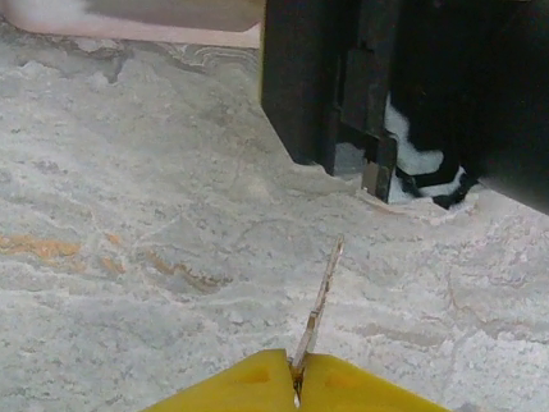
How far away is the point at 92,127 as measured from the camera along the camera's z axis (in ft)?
0.608

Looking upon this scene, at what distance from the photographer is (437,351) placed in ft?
0.724

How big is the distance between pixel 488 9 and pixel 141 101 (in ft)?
0.431

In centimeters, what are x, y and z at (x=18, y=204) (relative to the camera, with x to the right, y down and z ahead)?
(-8.4, -0.1, 16.6)

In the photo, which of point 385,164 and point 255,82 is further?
point 255,82

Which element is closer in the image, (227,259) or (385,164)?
(385,164)

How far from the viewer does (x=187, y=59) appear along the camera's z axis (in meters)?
0.212

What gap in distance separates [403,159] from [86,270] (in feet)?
0.361

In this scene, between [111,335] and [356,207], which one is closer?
[111,335]

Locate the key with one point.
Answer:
(319, 300)

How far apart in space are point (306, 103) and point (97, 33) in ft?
0.325

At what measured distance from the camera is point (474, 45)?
4.60 inches

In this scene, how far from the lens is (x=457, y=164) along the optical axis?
130 millimetres

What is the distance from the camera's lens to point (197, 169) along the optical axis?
198 mm

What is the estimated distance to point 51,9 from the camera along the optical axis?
6.99 inches

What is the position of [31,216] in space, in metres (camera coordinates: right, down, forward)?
(-0.080, 0.004, 0.167)

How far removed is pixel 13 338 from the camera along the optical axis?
154 mm

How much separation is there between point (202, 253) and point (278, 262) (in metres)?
0.031
